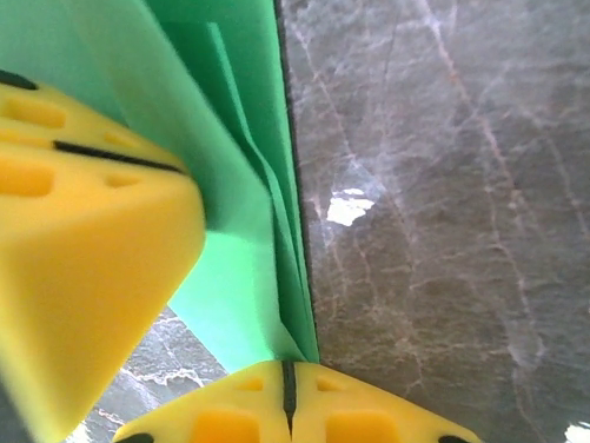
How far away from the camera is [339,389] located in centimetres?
7.8

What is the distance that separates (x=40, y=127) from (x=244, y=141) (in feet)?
0.105

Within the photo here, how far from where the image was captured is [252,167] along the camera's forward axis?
7.5 centimetres

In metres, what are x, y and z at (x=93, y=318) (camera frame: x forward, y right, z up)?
(0.061, -0.026, -0.013)

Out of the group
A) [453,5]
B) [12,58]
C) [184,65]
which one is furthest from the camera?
[12,58]

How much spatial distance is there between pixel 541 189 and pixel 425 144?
0.015 meters

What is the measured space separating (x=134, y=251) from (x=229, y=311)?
0.033 metres

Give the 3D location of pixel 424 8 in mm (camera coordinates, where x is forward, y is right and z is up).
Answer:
(53, 15, 25)

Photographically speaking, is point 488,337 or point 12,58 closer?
point 488,337

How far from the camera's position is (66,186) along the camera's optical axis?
0.060 metres

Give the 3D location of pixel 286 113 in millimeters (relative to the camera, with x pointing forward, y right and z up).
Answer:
(68, -1, 16)

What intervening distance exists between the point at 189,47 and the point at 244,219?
0.096 feet

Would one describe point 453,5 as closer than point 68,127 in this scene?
Yes

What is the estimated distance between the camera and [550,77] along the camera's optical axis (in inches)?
1.93

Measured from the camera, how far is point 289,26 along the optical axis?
0.206 ft

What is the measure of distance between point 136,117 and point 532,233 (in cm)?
6.8

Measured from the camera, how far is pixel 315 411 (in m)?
0.070

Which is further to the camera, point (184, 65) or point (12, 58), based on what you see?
point (12, 58)

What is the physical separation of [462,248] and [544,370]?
0.021 m

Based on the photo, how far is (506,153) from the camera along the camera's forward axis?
55 mm

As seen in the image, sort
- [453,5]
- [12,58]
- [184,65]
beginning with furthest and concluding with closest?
1. [12,58]
2. [184,65]
3. [453,5]

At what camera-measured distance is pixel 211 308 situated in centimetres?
9.6

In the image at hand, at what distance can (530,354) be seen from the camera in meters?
0.064
